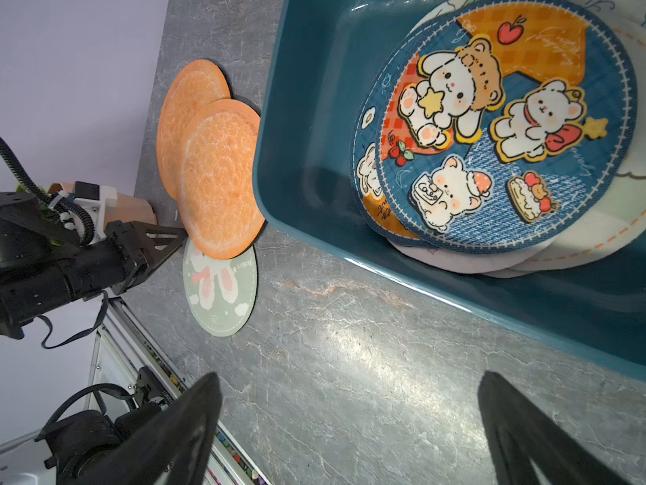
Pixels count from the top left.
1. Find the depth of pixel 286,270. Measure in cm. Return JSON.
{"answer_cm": 34.6}
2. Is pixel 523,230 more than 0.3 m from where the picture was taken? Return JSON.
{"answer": false}
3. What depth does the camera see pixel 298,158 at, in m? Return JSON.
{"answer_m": 0.309}
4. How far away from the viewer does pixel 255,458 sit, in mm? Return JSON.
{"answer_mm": 383}
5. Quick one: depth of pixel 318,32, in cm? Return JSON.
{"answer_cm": 27.9}
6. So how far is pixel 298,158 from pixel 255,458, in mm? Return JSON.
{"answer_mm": 375}
